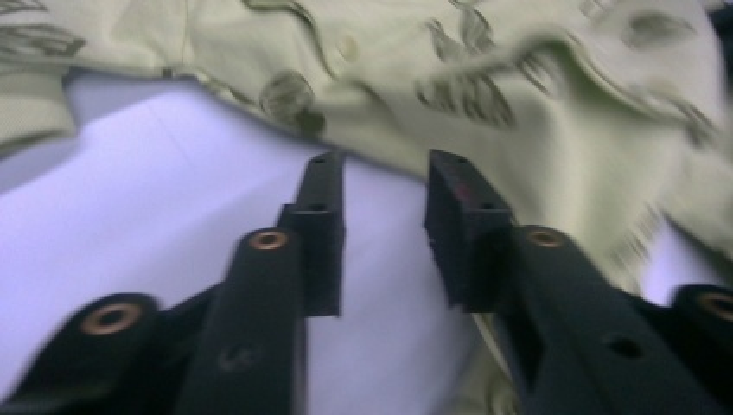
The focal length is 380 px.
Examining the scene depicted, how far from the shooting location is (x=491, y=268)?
8.2 centimetres

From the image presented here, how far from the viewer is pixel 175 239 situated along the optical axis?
0.129 metres

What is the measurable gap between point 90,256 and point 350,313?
0.289 ft

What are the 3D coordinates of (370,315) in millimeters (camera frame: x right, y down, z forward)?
(1, 38, 134)

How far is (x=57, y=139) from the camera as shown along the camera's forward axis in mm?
131

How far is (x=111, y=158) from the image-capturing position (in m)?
0.133

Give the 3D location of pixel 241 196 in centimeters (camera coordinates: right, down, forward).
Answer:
(-4.6, -0.4, 13.8)

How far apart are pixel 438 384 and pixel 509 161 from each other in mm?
82

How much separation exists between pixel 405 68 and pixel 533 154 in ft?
0.180

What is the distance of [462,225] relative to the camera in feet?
0.267

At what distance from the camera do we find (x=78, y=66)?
13.5 centimetres

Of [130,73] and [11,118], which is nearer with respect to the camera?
[11,118]

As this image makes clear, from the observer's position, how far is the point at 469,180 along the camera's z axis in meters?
0.093

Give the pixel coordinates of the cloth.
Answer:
[521,95]

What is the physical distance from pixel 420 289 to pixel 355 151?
0.057 meters

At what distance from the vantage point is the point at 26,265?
118 millimetres
